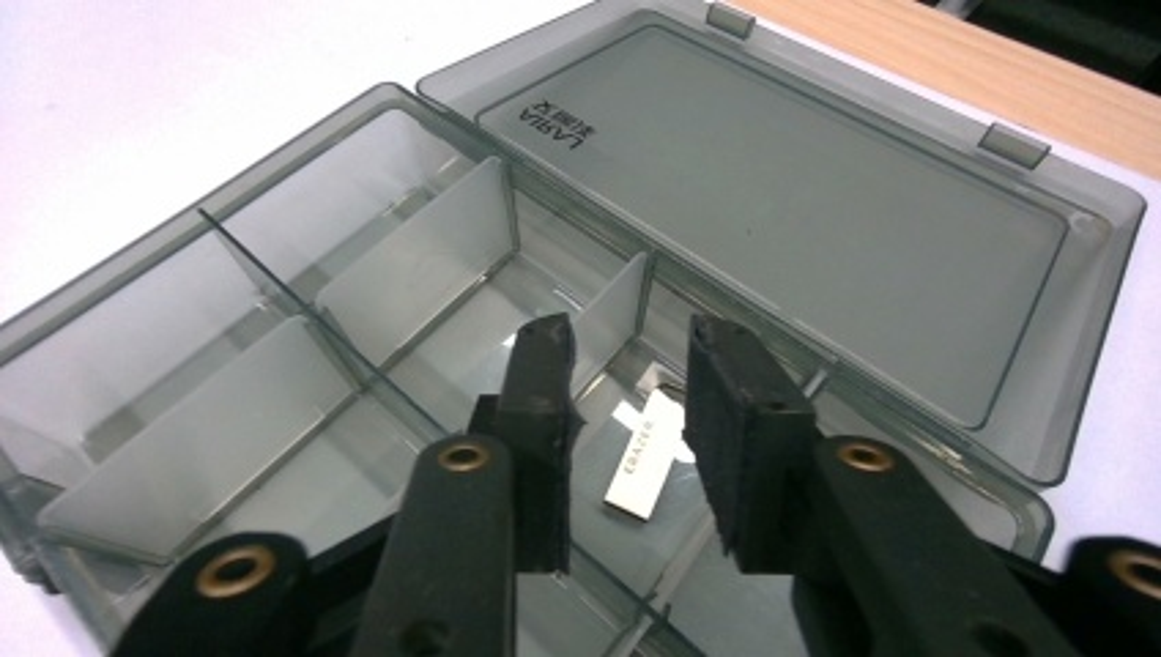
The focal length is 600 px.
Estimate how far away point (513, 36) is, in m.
0.235
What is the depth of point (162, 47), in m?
0.246
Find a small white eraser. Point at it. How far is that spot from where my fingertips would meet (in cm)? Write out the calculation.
Where the fingertips would meet: pixel (626, 373), depth ≈ 11.2 cm
Small white eraser: pixel (644, 469), depth ≈ 15.3 cm
Forward = object depth − fingertip depth = 15.3 − 11.2 = 4.1 cm
Right of the fingertips ≈ 0.8 cm
Down from the fingertips ≈ 2.8 cm
Total distance = √(forward² + right² + down²) = √(4.1² + 0.8² + 2.8²) = 5.0 cm
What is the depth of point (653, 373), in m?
0.170
